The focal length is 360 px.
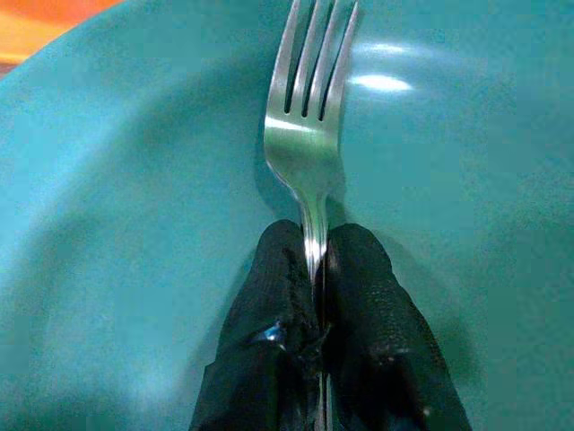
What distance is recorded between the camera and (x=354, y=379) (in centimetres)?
6.4

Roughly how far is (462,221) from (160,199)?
0.085 m

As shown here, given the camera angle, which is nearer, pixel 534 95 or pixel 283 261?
pixel 283 261

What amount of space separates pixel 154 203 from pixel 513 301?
0.099m

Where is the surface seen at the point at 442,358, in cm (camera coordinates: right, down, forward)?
(2.7, 2.5, 6.3)

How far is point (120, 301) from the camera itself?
0.311 ft

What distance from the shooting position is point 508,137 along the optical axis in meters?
0.104

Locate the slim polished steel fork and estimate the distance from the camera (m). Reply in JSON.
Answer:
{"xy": [309, 135], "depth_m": 0.106}

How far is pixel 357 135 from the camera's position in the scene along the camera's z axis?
11.0 centimetres

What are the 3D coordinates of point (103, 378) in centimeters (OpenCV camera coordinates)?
(-4.4, 4.0, 8.8)

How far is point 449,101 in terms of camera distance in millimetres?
107

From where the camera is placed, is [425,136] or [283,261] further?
[425,136]

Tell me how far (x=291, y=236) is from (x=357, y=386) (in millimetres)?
36

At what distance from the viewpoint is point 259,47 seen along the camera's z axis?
0.105 m

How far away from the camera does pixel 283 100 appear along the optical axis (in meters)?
0.106

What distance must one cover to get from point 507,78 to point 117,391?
0.434 feet

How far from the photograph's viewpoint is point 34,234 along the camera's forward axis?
9.3cm
